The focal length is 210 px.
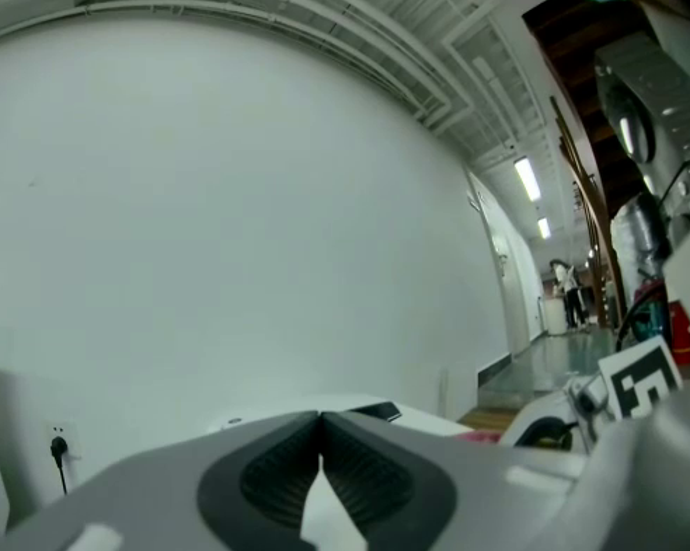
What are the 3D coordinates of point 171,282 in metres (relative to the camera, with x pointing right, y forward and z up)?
(-0.371, 0.369, -0.004)

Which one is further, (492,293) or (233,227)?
(492,293)

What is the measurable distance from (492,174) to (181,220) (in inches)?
149.18

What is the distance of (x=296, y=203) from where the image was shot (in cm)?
64.2

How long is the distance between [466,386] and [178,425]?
1.244m

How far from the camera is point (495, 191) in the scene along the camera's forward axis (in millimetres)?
3193

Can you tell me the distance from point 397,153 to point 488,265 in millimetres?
1211

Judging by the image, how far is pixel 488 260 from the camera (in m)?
1.749

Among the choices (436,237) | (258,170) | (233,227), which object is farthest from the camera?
(436,237)

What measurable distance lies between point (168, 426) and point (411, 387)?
0.760 m

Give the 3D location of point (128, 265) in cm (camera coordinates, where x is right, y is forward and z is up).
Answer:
(-45.8, 32.1, 3.9)

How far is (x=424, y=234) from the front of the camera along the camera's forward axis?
1079 mm

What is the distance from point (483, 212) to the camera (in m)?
2.106

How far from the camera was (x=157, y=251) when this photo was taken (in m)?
0.368

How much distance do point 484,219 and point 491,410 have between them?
1828 mm

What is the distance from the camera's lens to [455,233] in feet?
4.497

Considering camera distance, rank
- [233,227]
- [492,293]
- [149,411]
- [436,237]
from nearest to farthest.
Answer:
[149,411] < [233,227] < [436,237] < [492,293]

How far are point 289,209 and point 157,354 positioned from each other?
51.5cm

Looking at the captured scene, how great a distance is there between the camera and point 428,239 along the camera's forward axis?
1.097m

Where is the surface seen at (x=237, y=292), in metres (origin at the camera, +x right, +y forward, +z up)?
(-0.248, 0.452, -0.035)

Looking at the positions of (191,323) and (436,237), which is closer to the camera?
(191,323)

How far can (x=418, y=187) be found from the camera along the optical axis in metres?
1.238

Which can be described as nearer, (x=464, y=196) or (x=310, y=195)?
(x=310, y=195)
